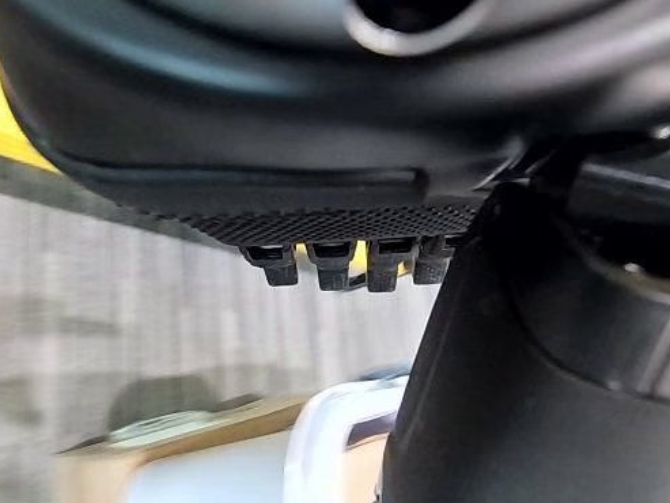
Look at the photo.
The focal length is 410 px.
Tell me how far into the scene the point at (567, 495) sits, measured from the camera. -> Its depth is about 6.5 centimeters.
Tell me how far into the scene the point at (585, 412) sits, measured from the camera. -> Its depth is about 6.0 centimeters.
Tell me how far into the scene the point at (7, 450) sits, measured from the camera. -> Its depth is about 52.2 centimeters.
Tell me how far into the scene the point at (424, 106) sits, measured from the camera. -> Its depth is about 4.9 centimeters.
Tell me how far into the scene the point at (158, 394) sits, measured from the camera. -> Its depth is about 70.3 centimeters.
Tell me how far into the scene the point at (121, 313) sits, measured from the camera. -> Its depth is about 68.6 centimeters.
